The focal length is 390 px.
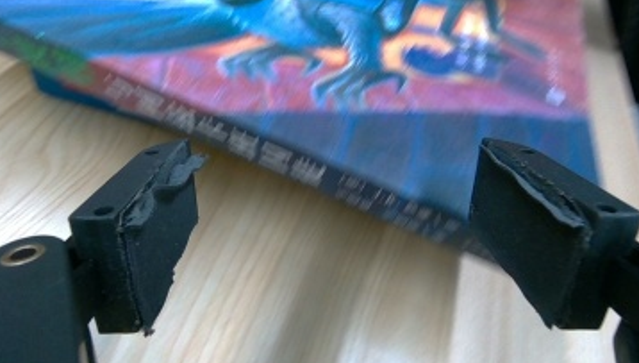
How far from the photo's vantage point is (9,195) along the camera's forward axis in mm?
141

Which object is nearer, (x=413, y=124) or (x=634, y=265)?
(x=634, y=265)

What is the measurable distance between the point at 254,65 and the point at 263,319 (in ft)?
0.283

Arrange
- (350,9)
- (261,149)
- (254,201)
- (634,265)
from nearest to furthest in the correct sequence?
(634,265), (261,149), (350,9), (254,201)

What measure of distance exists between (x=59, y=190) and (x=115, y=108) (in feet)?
0.142

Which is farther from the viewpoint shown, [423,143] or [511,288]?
[511,288]

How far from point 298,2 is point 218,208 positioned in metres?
0.085

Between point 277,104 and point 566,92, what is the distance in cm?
11.1

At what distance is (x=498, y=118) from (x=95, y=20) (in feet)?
0.417

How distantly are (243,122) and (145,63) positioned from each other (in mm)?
33

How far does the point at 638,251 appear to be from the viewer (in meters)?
0.066

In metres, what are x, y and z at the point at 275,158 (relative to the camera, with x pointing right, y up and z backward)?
(-0.012, 0.006, -0.103)

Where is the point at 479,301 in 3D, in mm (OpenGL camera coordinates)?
(65, -49, -161)

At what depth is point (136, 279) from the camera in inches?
2.64

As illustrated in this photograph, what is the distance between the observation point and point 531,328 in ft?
0.525

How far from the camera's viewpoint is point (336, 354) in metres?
0.137

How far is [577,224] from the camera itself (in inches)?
2.54

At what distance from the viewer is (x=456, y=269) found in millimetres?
167

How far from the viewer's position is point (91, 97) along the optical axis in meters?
0.165

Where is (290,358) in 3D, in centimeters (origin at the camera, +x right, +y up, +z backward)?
(-1.0, -6.0, -13.3)

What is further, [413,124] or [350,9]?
[350,9]

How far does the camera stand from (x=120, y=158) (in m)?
0.160

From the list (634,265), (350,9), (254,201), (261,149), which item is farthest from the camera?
(254,201)
